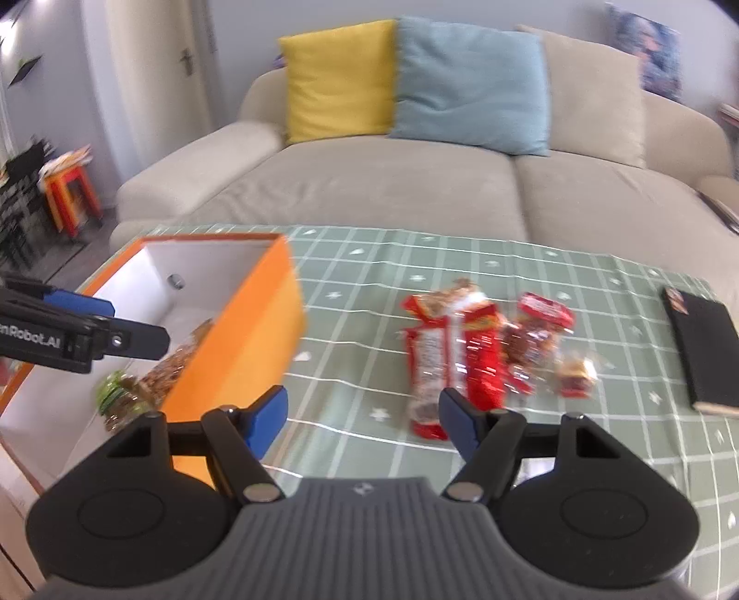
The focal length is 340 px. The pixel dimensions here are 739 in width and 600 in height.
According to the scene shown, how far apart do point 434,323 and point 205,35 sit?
2977mm

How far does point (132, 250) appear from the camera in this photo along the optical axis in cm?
34.2

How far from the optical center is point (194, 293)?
1.289 feet

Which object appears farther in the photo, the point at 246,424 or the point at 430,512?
the point at 246,424

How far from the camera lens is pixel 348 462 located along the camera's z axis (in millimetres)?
258

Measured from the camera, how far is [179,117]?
211.4 cm

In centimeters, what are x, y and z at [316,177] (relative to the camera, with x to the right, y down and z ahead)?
(-10.2, -28.8, 69.7)

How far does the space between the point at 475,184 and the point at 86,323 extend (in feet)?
2.15

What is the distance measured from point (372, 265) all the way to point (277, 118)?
0.94 metres

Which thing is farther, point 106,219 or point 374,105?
point 106,219

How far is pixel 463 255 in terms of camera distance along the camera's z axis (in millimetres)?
455

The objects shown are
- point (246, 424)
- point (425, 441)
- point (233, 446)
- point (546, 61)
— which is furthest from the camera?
point (546, 61)

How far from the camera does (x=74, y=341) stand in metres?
0.10

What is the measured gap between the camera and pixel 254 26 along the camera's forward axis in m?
1.03

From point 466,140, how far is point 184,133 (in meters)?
2.41

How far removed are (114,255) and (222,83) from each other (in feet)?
3.81

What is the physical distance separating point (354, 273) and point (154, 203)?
24.16 inches

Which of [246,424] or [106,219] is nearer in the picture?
[246,424]

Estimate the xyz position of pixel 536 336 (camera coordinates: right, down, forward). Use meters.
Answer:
(0.172, 0.025, 0.316)

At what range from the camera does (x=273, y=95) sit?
1055 mm

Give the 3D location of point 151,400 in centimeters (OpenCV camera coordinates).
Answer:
(-19.8, 8.3, 27.2)

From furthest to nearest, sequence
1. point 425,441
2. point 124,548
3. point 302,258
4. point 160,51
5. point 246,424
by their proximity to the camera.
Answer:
1. point 160,51
2. point 302,258
3. point 425,441
4. point 246,424
5. point 124,548

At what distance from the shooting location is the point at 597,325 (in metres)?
0.34
